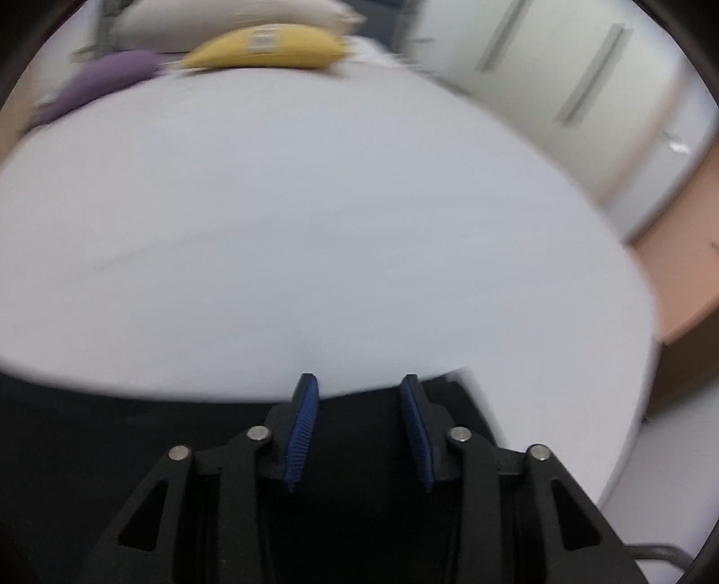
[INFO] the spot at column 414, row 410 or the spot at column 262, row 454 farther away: The spot at column 414, row 410
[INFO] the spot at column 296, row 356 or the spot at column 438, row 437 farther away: The spot at column 296, row 356
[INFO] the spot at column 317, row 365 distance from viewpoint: 133 millimeters
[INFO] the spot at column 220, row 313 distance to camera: 135 millimeters
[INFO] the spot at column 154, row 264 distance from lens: 139 millimeters
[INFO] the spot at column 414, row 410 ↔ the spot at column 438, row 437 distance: 18 millimeters
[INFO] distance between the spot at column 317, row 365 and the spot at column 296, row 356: 11 millimeters
